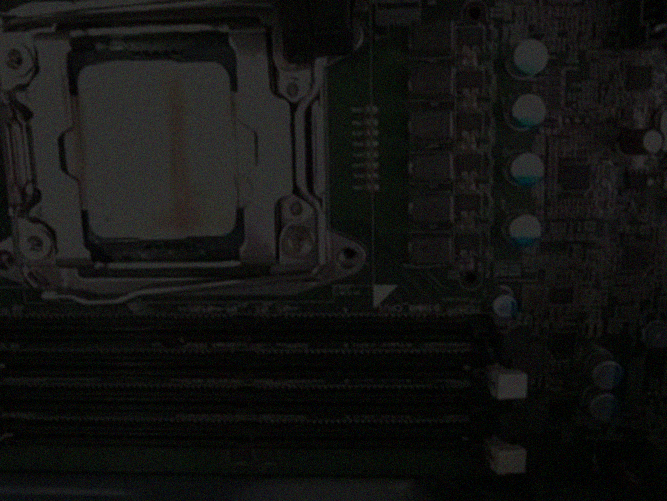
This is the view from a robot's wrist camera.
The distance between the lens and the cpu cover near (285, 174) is 17.0 centimetres.
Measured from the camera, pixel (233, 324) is 18.0 centimetres away.
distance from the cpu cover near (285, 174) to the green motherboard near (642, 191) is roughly 9.1 centimetres
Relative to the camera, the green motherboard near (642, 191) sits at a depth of 16.7 centimetres.
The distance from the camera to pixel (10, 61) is 17.1 centimetres.
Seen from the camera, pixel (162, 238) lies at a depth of 17.2 centimetres.
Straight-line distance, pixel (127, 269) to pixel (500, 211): 9.8 centimetres.
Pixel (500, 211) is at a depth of 17.1 centimetres.
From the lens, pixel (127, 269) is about 17.8 centimetres away.
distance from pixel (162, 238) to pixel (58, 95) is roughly 4.3 centimetres
